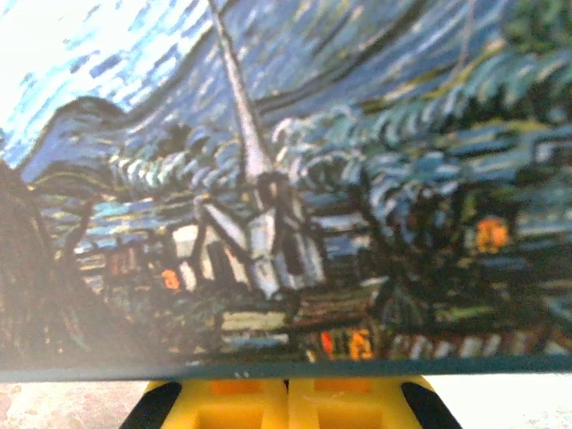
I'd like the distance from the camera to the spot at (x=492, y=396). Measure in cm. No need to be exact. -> The spot at (x=492, y=396) sits about 11 centimetres away.
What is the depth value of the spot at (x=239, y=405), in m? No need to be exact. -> 0.06 metres or so.
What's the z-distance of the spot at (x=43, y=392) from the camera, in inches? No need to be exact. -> 7 inches from the camera.
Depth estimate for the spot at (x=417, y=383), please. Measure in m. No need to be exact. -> I'd estimate 0.06 metres.
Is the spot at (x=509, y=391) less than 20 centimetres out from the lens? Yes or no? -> yes
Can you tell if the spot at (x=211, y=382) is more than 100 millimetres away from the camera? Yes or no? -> no
